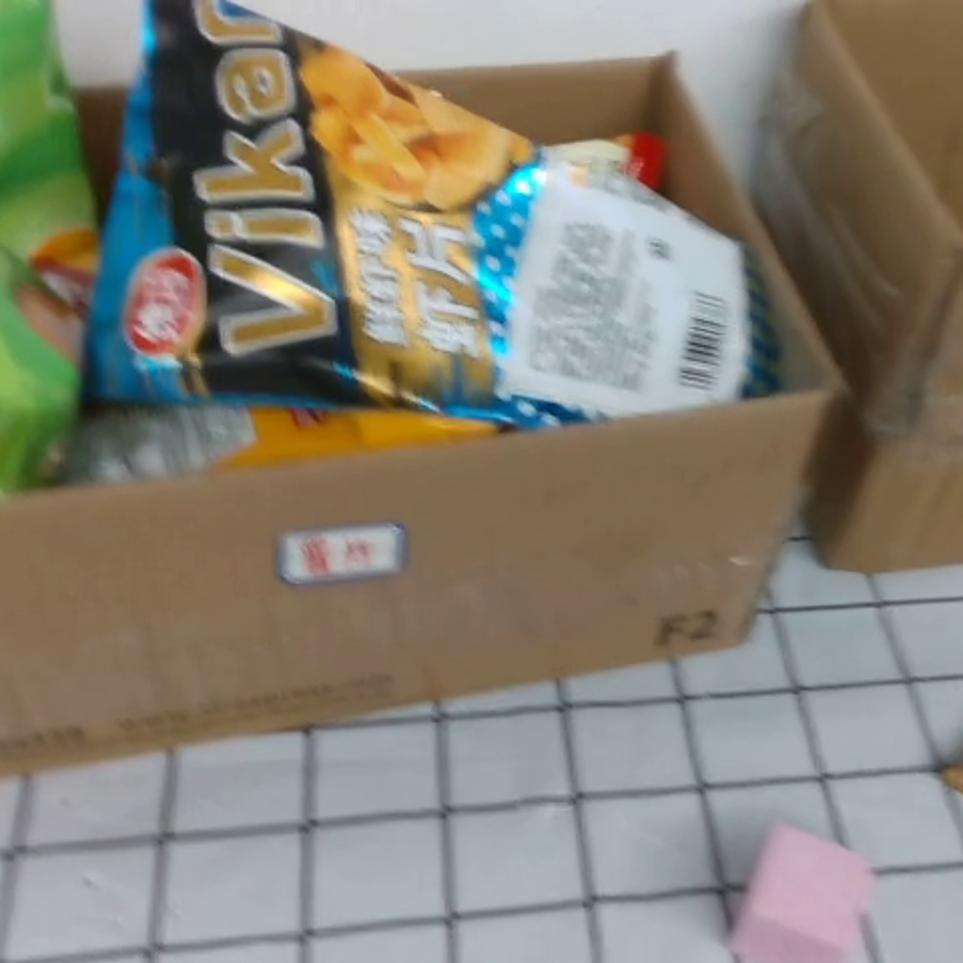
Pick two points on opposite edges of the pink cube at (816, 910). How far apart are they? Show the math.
Real size ≈ 3.5 cm
Edge pixels: (751, 887), (859, 926)
Size in the image = √((859 − 751)² + (926 − 887)²) = 115 px
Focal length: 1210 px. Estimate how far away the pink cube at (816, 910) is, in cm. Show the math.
Distance from the camera = focal length × real size / size in the image = 1210 × 3.5 / 115 = 36.8 cm
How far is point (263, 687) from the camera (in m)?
0.42
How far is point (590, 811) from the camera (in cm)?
44.1
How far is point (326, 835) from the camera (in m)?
0.42
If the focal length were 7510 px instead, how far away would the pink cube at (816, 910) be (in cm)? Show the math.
Distance from the camera = focal length × real size / size in the image = 7510 × 3.5 / 115 = 228.6 cm
